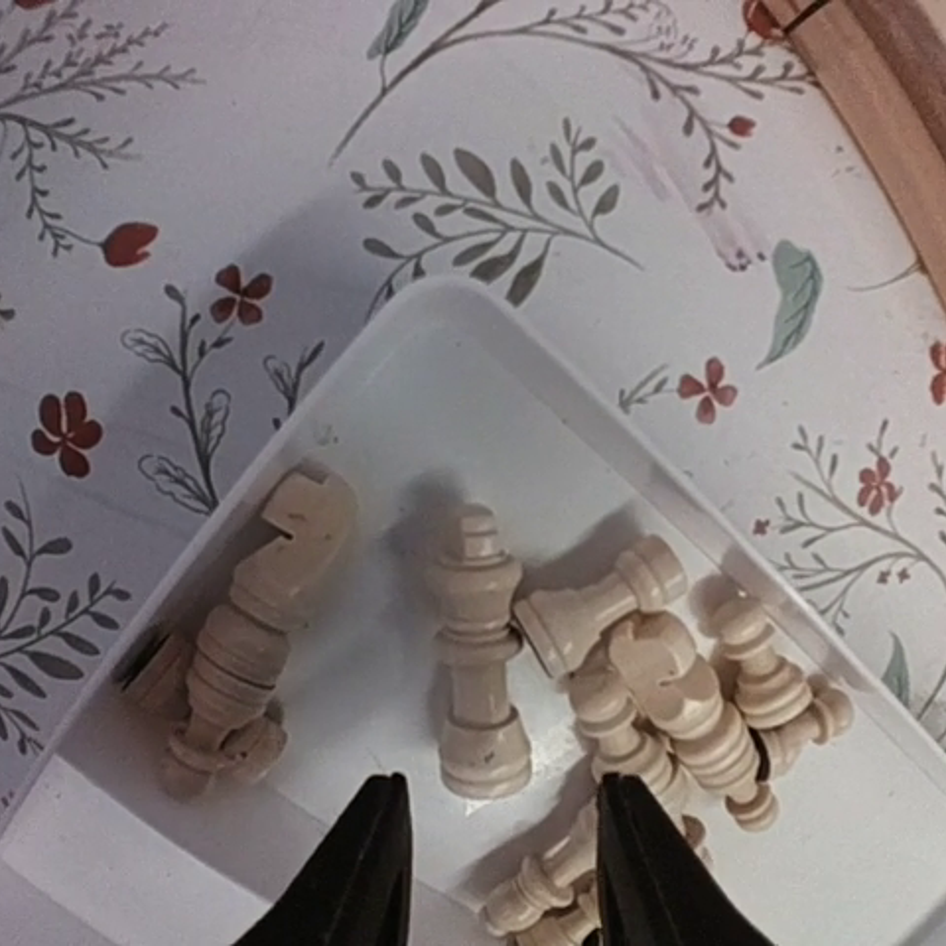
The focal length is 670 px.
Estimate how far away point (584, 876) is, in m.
0.131
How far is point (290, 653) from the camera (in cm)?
12.4
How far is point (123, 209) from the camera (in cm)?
11.1
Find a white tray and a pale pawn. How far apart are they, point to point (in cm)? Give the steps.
White tray: at (450, 405), depth ~ 12.3 cm
Pale pawn: at (562, 621), depth ~ 11.7 cm
Difference across the image ~ 4.4 cm
Depth difference = 12.3 - 11.7 = 0.6 cm
Straight-line distance = sqrt(difference across the image**2 + depth difference**2) = sqrt(4.4**2 + 0.6**2) = 4.4 cm
